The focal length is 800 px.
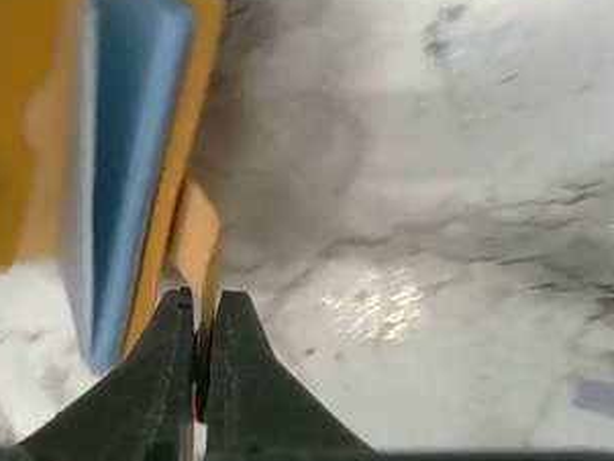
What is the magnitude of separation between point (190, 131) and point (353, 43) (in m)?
0.052

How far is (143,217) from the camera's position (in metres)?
0.179

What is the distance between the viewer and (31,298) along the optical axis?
0.270m

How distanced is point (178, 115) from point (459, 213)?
0.241ft

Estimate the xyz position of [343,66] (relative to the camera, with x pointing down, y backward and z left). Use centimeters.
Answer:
(-4.1, -20.1, -0.9)

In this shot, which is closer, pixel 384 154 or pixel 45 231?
pixel 384 154

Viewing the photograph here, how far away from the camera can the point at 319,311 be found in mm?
222

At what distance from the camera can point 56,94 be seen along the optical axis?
20.3 cm

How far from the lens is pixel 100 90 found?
0.186 meters

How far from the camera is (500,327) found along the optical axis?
7.92 inches

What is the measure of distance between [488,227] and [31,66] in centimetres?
12.0

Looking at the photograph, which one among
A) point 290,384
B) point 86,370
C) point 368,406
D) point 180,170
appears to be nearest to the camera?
point 290,384

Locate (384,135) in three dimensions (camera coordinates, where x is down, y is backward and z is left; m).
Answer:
(-0.024, -0.201, -0.019)

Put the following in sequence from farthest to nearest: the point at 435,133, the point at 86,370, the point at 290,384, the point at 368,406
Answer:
the point at 86,370 > the point at 368,406 > the point at 435,133 > the point at 290,384

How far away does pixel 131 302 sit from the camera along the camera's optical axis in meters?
0.191

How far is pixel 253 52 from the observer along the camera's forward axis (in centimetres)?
21.1

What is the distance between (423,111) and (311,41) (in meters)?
0.034

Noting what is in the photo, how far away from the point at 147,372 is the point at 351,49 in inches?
4.72

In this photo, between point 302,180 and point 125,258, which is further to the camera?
point 302,180

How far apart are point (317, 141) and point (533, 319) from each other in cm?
6.9

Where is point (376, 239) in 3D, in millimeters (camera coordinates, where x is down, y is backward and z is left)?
(2, -209, -18)

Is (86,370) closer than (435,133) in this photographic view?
No

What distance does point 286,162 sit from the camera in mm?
215
